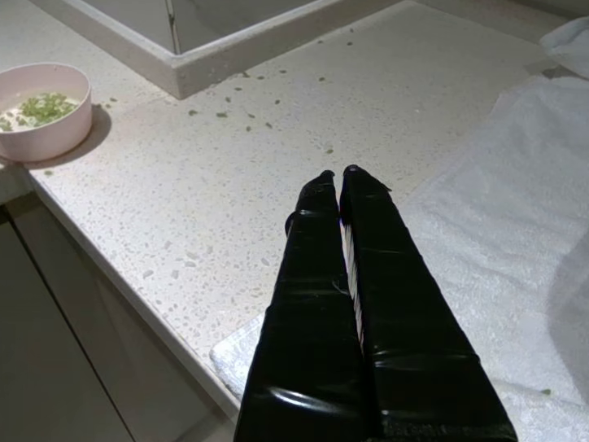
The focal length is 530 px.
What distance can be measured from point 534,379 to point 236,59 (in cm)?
46.5

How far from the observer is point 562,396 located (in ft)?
1.044

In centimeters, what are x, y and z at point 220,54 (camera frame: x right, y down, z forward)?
(-8.5, -19.1, 59.7)

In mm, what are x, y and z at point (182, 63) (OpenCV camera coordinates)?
(-123, -172, 569)

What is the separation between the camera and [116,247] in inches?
16.90

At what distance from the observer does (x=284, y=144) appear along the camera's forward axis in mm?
524

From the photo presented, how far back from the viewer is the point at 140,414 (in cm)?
90.7

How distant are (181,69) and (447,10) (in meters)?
0.406

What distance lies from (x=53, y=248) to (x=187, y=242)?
0.262 metres

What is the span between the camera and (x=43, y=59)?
66.1cm

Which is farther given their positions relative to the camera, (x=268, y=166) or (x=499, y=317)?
(x=268, y=166)

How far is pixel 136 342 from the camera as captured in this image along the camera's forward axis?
0.767 meters

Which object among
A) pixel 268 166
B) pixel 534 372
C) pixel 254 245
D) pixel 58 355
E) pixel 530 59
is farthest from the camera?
pixel 58 355

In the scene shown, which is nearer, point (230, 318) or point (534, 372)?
point (534, 372)

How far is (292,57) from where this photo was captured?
0.655m

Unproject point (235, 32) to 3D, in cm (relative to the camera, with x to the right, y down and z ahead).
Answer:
(-7.0, -22.1, 61.1)

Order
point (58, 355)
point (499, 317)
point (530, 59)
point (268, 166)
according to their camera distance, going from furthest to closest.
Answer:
point (58, 355) → point (530, 59) → point (268, 166) → point (499, 317)

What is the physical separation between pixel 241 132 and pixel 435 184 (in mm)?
205

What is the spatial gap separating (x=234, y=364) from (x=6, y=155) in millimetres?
326

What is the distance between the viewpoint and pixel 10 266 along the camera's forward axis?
584 millimetres

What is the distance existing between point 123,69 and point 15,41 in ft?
0.601

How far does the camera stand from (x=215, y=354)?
339 mm

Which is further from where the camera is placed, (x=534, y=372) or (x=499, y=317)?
(x=499, y=317)
